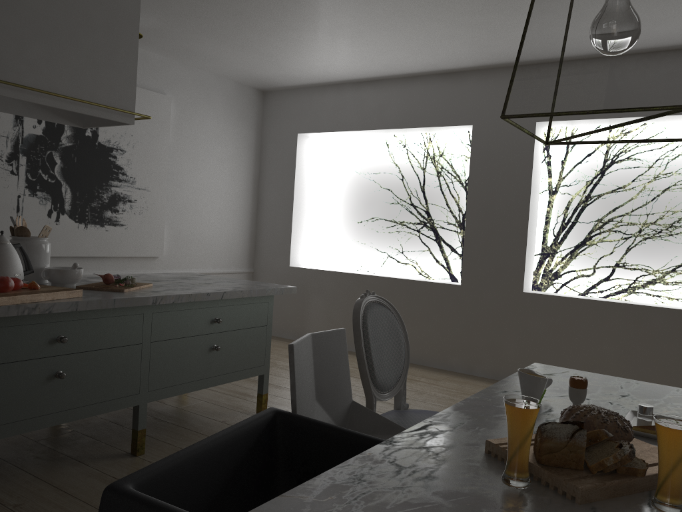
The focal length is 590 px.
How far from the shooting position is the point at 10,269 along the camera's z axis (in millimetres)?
2398

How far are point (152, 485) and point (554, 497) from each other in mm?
734

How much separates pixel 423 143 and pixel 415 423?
3.64m

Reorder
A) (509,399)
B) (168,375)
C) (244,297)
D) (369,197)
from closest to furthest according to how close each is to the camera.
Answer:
(509,399)
(168,375)
(244,297)
(369,197)

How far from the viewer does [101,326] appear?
7.88 feet

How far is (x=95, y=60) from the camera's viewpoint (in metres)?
2.59

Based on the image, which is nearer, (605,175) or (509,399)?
(509,399)

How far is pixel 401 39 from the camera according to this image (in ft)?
13.2

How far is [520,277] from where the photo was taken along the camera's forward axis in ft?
14.5

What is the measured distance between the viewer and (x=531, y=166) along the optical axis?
437 cm

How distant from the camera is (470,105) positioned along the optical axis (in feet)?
15.2

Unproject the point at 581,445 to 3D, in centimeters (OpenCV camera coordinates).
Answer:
(47, 37, 115)

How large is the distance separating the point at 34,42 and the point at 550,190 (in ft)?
12.2

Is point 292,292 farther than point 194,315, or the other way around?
point 292,292

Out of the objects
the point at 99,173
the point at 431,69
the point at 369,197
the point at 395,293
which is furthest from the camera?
the point at 369,197

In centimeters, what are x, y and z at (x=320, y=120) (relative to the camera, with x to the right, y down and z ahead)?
(-19, -125, 544)

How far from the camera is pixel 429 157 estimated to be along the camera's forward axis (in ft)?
17.3

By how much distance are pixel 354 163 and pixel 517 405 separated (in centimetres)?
477

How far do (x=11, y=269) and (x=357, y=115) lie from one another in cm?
344

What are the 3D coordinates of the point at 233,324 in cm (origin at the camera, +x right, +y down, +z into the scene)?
(-55, 35, 304)

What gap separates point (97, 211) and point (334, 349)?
316 centimetres

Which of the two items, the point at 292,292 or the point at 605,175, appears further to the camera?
the point at 605,175

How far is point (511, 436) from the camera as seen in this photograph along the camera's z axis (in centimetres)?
112
